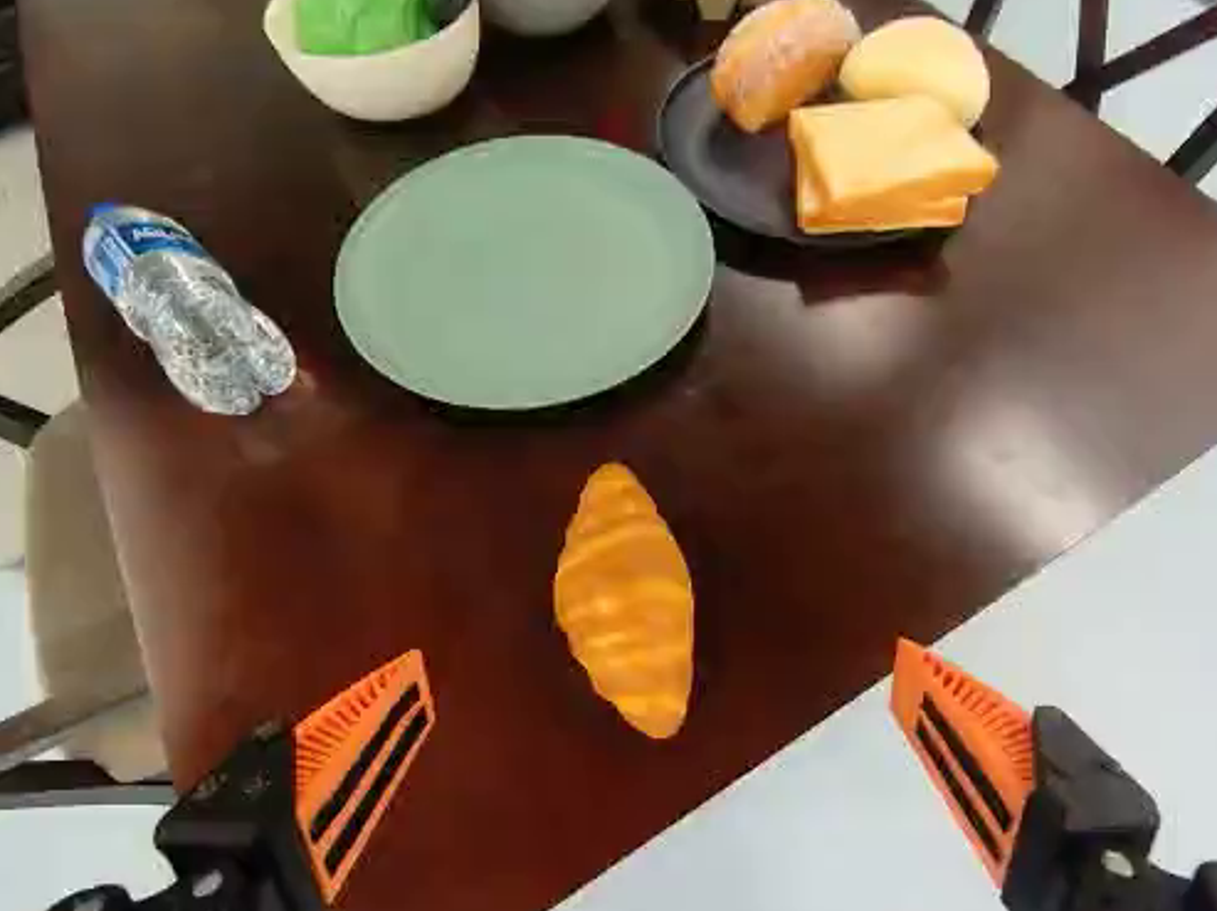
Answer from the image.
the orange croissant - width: 64mm.
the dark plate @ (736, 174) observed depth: 456mm.
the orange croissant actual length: 127mm.
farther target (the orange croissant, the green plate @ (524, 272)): The green plate.
